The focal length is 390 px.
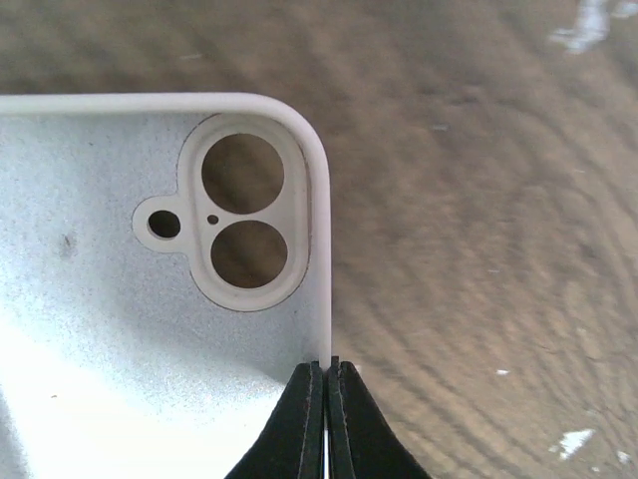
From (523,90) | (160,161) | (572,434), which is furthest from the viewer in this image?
(572,434)

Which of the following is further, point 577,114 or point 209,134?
point 577,114

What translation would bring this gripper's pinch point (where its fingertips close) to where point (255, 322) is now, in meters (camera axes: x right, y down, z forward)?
(-0.018, -0.014, 0.006)

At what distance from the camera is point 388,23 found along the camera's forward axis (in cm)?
8.8

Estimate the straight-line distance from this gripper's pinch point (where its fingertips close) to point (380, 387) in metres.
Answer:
0.035

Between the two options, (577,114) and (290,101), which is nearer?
(290,101)

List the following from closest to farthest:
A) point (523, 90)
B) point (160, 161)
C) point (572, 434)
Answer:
point (160, 161) → point (523, 90) → point (572, 434)

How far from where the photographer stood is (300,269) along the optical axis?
0.331 ft

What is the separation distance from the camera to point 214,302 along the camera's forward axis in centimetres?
9.7

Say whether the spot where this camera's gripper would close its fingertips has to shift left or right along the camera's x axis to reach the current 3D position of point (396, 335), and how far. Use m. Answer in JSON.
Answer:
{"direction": "right", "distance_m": 0.022}

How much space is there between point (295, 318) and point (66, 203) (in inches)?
2.34

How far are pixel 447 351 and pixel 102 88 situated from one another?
11.8cm

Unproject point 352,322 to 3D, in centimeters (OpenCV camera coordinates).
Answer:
(0.8, 2.3, 11.2)

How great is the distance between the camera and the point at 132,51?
0.075m

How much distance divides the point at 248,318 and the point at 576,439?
0.529 ft

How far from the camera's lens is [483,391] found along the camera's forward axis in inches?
5.50

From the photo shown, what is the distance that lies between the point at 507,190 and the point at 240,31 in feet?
0.274

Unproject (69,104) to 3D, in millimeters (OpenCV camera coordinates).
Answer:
(-49, -27, 75)

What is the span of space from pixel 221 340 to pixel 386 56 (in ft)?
0.264

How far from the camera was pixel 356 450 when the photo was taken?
0.055m

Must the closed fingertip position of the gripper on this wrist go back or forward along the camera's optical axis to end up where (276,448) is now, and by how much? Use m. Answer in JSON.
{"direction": "back", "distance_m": 0.039}

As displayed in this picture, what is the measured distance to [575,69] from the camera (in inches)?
4.22

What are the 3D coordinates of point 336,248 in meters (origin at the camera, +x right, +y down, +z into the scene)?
(0.004, 0.002, 0.103)

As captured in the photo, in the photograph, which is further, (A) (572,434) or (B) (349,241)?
(A) (572,434)

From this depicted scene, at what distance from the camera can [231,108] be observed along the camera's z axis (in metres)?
0.083

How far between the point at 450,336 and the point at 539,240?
4.2 centimetres

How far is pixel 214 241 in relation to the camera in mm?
93
